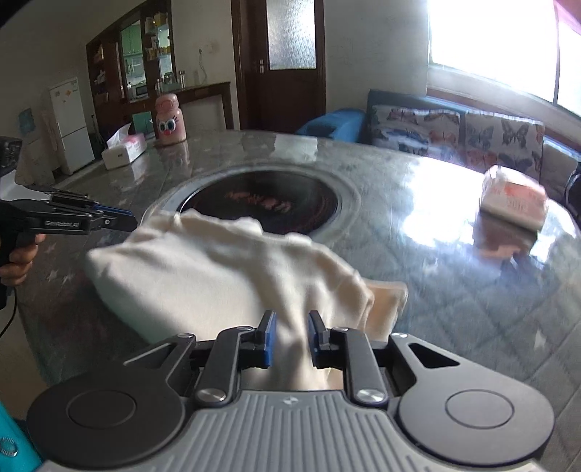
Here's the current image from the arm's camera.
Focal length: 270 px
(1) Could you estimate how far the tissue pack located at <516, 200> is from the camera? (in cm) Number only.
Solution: 30.2
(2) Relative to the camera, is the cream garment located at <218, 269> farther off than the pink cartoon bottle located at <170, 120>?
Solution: no
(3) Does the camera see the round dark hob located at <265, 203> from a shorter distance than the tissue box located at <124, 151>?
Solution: yes
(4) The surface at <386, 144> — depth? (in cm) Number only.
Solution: 144.8
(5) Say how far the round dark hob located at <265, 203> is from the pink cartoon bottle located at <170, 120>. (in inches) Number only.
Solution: 20.1
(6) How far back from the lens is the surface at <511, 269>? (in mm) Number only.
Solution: 241
